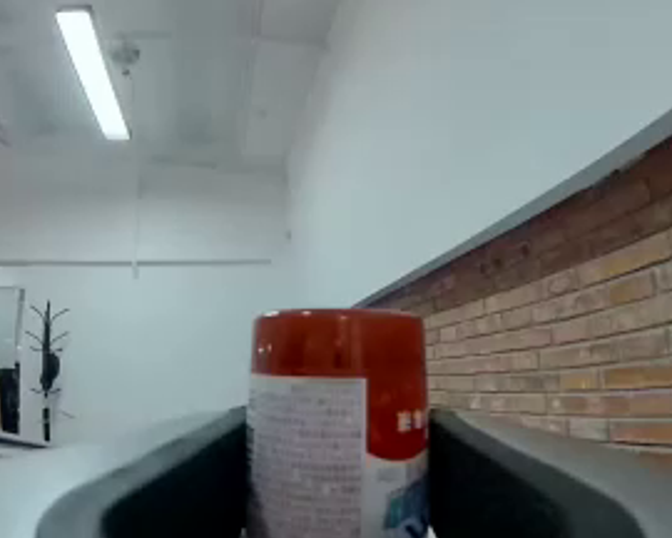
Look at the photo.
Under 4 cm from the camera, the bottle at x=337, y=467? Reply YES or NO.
NO
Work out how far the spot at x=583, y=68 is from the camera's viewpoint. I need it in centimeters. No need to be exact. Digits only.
56
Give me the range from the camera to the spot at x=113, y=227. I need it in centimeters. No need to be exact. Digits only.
317
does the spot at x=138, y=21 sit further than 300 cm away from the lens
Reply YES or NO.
NO
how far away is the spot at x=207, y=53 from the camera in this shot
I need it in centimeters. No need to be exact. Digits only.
231
